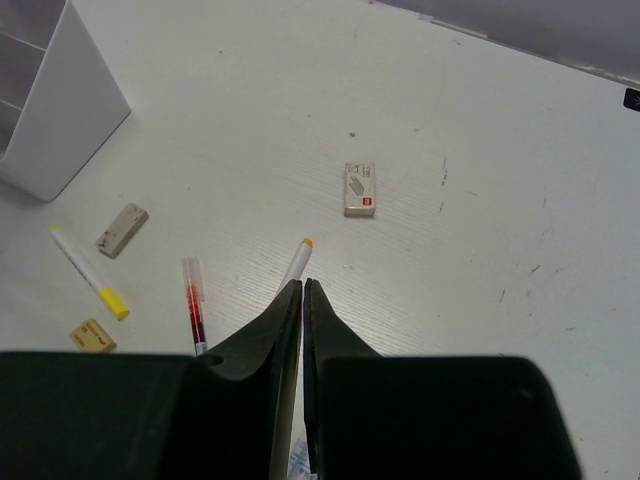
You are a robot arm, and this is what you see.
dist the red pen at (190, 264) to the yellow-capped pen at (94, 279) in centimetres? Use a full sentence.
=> The red pen at (190, 264) and the yellow-capped pen at (94, 279) are 8.8 cm apart.
